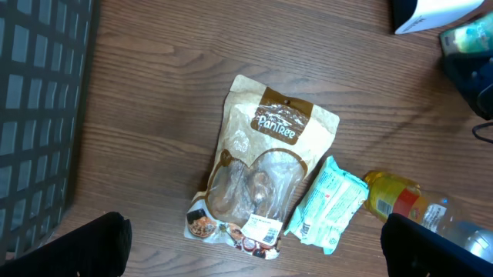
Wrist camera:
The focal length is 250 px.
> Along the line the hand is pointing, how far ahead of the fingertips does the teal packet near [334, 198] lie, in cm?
19.8 cm
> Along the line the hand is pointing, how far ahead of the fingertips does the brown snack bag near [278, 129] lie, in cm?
23.8 cm
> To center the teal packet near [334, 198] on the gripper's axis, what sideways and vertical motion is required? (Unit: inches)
Right: 4.6 in and down: 5.9 in
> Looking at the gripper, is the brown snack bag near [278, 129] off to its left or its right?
Right
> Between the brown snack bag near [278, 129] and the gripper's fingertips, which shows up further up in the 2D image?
The brown snack bag near [278, 129]
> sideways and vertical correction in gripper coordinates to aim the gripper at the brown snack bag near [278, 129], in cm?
Right: 4.1 cm and down: 6.4 cm
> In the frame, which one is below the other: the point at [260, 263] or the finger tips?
The point at [260, 263]
